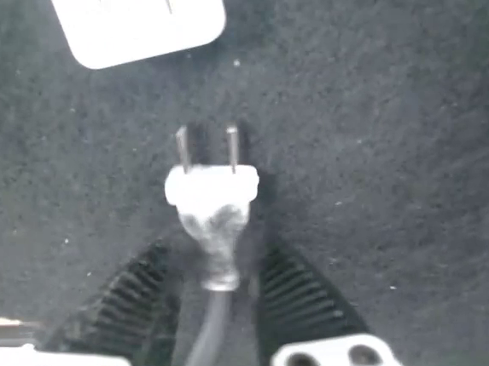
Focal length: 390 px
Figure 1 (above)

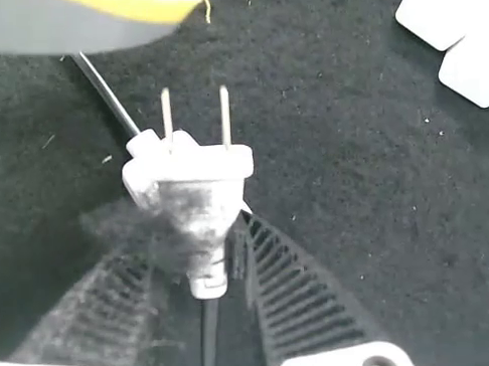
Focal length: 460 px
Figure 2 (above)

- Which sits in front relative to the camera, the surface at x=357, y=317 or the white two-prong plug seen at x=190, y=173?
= surface at x=357, y=317
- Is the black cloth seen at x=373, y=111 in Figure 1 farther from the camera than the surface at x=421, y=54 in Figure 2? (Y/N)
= N
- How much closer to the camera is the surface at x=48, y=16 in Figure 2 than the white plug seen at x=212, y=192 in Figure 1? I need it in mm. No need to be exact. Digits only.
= 33
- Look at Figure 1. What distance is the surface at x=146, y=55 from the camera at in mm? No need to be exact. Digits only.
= 77
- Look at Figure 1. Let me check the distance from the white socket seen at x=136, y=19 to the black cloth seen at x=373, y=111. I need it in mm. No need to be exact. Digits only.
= 61
